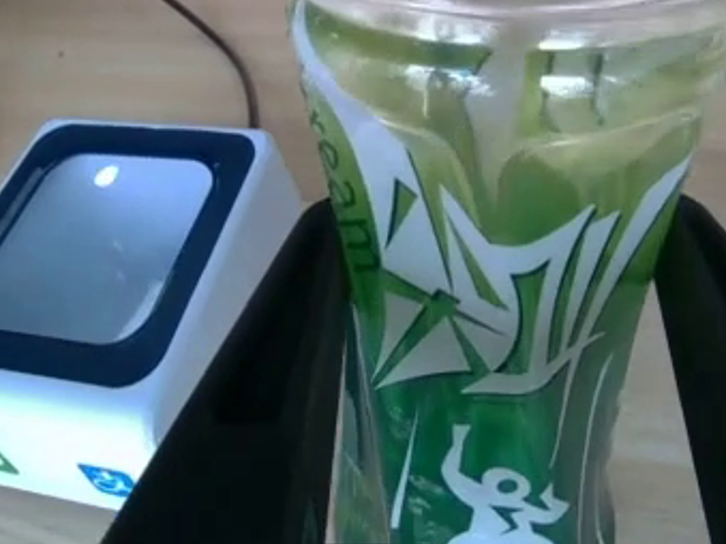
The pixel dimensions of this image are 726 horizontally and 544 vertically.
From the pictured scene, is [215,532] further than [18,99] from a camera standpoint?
No

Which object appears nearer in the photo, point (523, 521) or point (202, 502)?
point (202, 502)

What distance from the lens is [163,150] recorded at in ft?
0.782

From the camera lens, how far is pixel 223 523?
72 mm

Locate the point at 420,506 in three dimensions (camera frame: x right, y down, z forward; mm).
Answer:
(10, 41, 123)

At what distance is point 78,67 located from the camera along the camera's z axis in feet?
1.384

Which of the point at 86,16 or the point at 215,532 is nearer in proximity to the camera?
the point at 215,532

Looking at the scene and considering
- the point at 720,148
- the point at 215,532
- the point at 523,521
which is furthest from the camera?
the point at 720,148

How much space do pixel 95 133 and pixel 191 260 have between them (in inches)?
2.91

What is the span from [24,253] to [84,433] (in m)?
0.065

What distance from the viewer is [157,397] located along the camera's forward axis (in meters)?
0.187

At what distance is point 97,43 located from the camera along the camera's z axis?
43.3 cm

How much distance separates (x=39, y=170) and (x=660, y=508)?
22.0 cm

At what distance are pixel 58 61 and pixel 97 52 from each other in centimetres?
2.4

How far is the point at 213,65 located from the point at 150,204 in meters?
0.190

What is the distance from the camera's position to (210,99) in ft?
1.232

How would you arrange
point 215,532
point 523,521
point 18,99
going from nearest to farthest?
point 215,532
point 523,521
point 18,99

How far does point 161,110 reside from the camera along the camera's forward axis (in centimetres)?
38.0

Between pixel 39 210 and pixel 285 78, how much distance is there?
16.7 cm

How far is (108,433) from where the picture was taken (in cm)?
19.0

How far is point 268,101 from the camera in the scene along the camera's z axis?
0.361 m

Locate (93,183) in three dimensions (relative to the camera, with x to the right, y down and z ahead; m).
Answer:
(-0.086, -0.029, 0.238)

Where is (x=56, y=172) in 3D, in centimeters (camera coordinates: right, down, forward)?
(-10.0, -3.3, 24.4)
